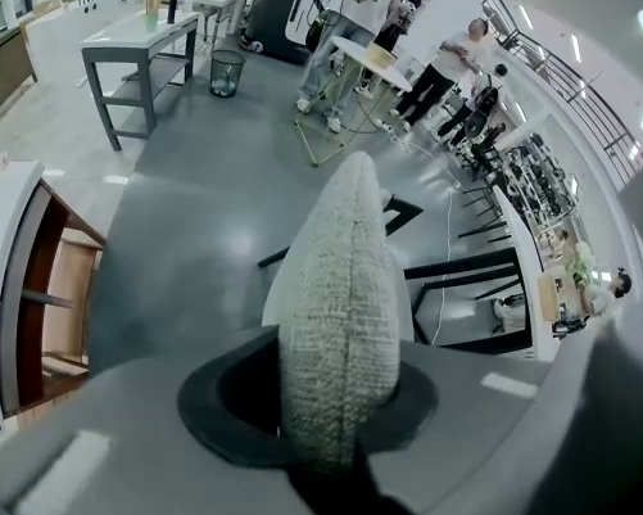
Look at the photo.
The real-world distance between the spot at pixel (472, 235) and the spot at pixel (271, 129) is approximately 258 cm.
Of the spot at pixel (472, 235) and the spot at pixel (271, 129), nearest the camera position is the spot at pixel (271, 129).
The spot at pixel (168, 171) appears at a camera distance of 71 cm.
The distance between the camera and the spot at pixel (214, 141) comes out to 86 cm.
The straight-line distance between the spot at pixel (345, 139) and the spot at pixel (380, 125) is 75 cm.
